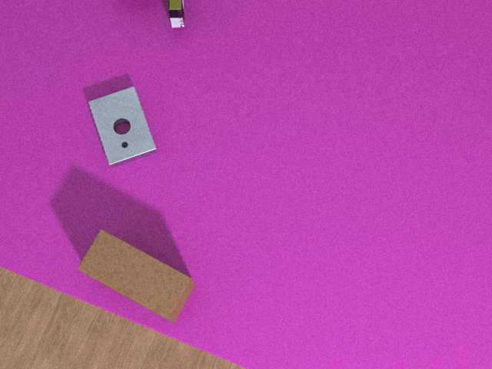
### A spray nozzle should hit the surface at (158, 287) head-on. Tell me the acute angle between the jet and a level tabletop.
90°

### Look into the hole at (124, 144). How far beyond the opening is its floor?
1.5cm

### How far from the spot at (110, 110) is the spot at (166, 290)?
25.9cm

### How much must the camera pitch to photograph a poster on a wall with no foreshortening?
76°

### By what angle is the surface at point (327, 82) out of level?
0°

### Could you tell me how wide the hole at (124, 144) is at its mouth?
0.8cm

